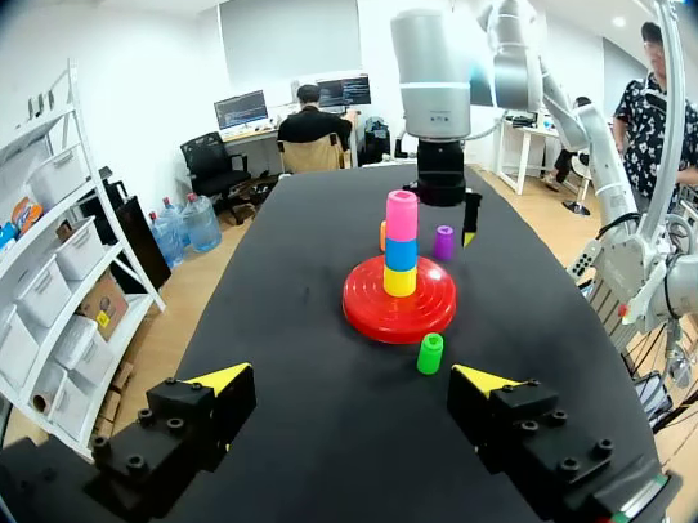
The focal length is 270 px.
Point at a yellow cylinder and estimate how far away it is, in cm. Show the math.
Pixel: (398, 284)
Endpoints: (384, 280), (415, 283)
Size in the image = sqrt((415 - 384)^2 + (283 - 280)^2) = 31 px
True size: about 4.3 cm
Depth = focal length * true size / size in the image = 270 * 4.3 / 31 = 37.5 cm
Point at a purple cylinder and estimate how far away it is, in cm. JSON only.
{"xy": [444, 235], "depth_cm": 45.1}
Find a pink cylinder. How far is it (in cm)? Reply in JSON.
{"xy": [402, 202], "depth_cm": 30.1}
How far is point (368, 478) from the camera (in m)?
0.212
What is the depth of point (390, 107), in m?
2.753
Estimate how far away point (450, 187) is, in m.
0.343
